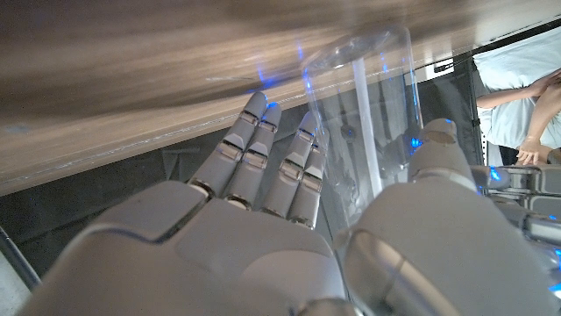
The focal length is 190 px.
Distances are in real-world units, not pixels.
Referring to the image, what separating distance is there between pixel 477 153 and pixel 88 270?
1.418 metres

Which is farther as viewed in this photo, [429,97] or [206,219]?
[429,97]

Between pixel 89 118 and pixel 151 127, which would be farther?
pixel 151 127

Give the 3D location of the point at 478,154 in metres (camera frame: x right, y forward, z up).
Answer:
(1.002, 1.004, 0.052)

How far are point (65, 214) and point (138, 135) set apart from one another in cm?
48.6

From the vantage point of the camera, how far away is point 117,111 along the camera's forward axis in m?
0.110

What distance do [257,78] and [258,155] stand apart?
2.13 inches

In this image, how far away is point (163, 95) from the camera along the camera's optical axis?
0.108 m

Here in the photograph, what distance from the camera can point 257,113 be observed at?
12.6 centimetres

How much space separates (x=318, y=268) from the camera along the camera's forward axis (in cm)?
6.4

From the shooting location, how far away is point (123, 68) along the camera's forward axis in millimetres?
68

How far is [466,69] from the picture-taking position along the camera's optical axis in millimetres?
921

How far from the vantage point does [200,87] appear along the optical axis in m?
0.115

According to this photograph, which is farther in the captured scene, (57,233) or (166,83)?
(57,233)

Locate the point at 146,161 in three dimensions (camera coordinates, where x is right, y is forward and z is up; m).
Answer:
(-0.374, 0.532, 0.008)

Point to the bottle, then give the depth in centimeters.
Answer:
(375, 114), 11.3 centimeters

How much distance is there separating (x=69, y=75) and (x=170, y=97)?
0.190ft

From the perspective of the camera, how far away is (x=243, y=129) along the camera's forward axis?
116mm
